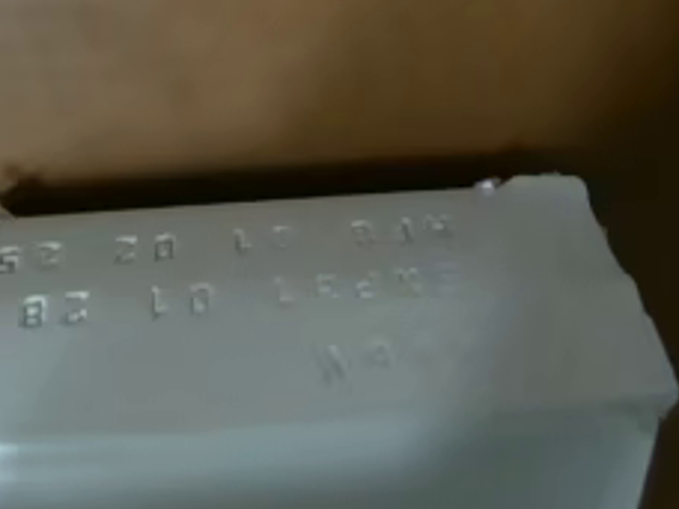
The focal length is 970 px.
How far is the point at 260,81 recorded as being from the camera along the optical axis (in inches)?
2.68

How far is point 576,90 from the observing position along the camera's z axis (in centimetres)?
7.2

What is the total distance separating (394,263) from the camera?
0.062 m

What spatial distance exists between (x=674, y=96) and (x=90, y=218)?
4.4 centimetres

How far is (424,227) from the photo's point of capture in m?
0.065

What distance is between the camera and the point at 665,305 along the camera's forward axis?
0.085m

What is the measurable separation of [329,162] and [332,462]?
0.085ft

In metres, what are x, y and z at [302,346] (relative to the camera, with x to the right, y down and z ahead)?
(-0.002, 0.005, 0.057)

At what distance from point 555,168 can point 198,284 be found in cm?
3.1

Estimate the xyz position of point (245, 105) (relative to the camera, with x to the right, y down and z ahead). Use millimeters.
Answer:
(-7, -11, 69)

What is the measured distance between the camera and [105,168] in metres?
0.070

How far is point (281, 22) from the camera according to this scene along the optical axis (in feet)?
0.215

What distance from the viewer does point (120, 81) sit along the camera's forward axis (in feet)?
0.219

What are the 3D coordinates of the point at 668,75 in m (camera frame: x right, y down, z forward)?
(0.024, -0.013, 0.072)

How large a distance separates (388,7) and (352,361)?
0.99 inches

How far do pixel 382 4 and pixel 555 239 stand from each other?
0.064 ft

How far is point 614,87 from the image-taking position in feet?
0.237

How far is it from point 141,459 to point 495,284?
24 mm
